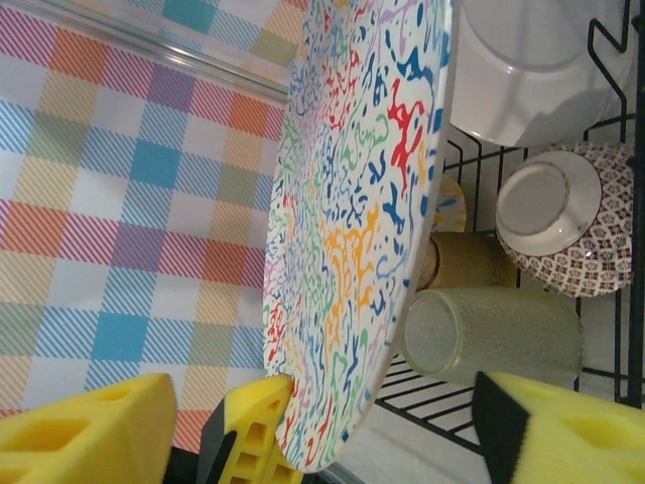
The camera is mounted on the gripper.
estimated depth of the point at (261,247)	0.902m
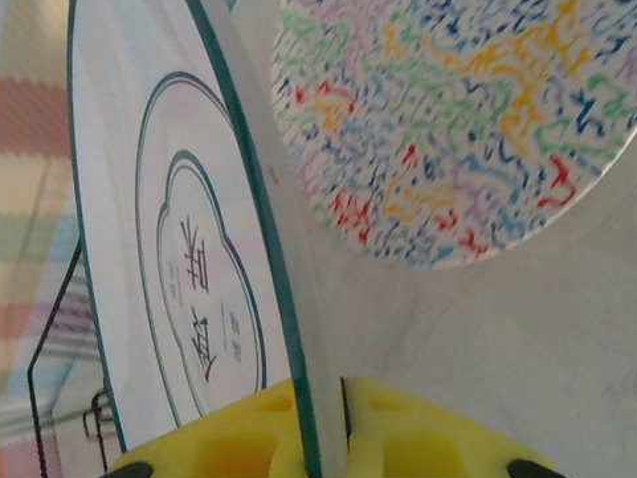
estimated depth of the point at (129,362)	0.221m
